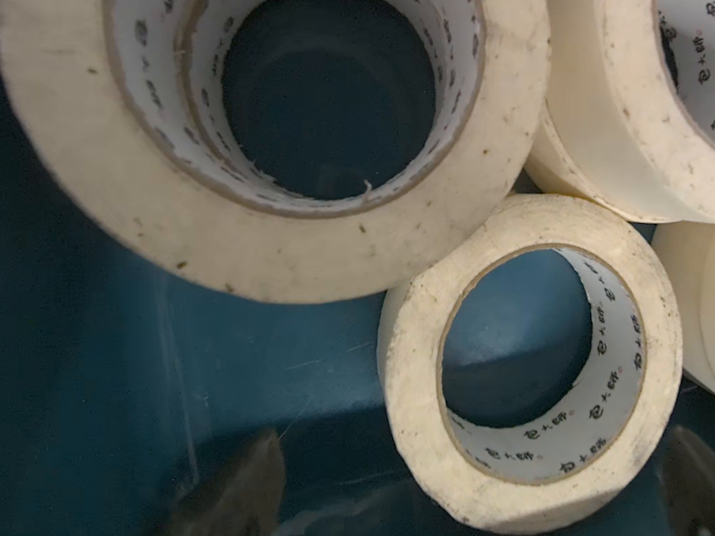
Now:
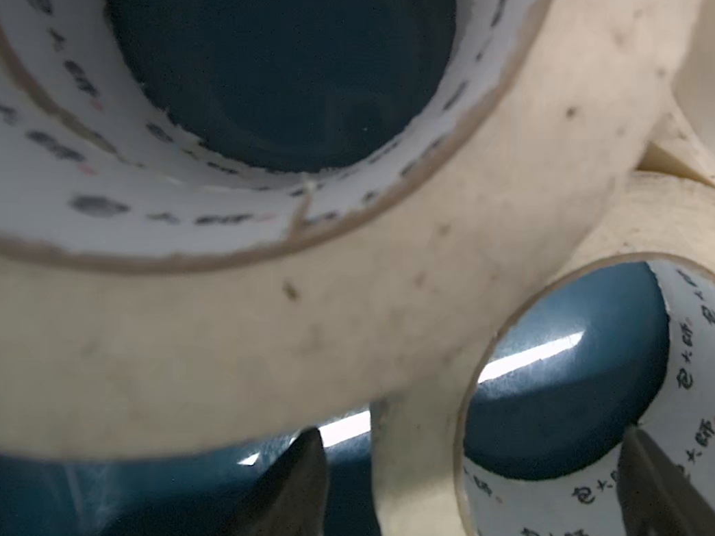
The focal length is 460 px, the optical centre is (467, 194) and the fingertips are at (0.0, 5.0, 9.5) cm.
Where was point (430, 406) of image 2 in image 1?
[421, 337]
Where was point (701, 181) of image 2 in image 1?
[587, 199]
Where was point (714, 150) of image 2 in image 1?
[591, 179]
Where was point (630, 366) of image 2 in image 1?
[566, 344]
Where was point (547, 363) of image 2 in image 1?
[503, 337]
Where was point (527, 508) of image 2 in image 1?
[490, 439]
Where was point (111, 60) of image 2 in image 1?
[227, 130]
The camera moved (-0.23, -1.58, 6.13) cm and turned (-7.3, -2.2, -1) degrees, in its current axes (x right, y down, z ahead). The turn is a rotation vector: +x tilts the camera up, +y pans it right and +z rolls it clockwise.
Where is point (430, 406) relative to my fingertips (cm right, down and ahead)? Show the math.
In image 1: (421, 337)
Lens distortion: small
With the camera's turn undone = (421, 337) rotated by (7.3, 2.2, 1) degrees = (438, 274)
Shift in y = 274 - 406 = -132 px
Pixels from centre = 274 - 194 = 80 px
Depth = (focal length * move down - pixels from centre * move ahead) / shift = (460 * (-1.58) - 80 * 6.13) / (-132) = (-726.8 - 490.4) / (-132) = -1217.2 / (-132) = 9.2 cm
Right of the camera ≈ -0.7 cm
Down from the camera ≈ 4.0 cm
Offset = (right, down, depth) - fingertips = (-0.7, 4.0, 9.2) - (0.0, 5.0, 9.5) = (-0.7, -1.0, -0.3) cm
Would the fingertips close on that exact spot? maybe
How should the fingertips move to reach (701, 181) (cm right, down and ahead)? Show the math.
In image 1: (587, 199)
Lens distortion: small
With the camera's turn undone = (587, 199) rotated by (7.3, 2.2, 1) degrees = (607, 142)
Shift in x = 607 - 701 = -94 px
Pixels from centre = 607 - 467 = 140 px
Depth = (focal length * move right - pixels from centre * move ahead) / shift = (460 * (-0.23) - 140 * 6.13) / (-94) = (-105.8 - 858.2) / (-94) = -964 / (-94) = 10.3 cm
Right of the camera = (x - centre x) * depth / focal length = (701 - 467) * 10.3 / 460 = 5.2 cm
Down from the camera = (y - centre y) * depth / focal length = (181 - 194) * 10.3 / 460 = -0.3 cm
Offset = (right, down, depth) - fingertips = (5.2, -0.3, 10.3) - (0.0, 5.0, 9.5) = (5.2, -5.3, 0.8) cm
Would the fingertips close on that exact spot? no
